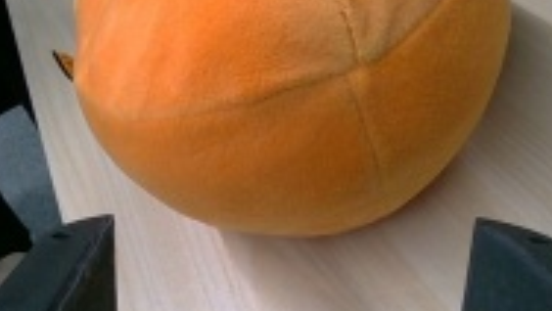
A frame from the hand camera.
Operator: Please tell me the depth of the spot at pixel (315, 24) as seen from the camera.
Robot: roughly 5.3 inches
Operator: What's the 3D distance the spot at pixel (309, 101) to the spot at pixel (174, 86)?
Robot: roughly 1.2 inches
Operator: From the camera, how far is the spot at pixel (386, 177)?
Robot: roughly 6.2 inches
Operator: What distance is the spot at pixel (309, 101) from the camera at?
Robot: roughly 5.5 inches
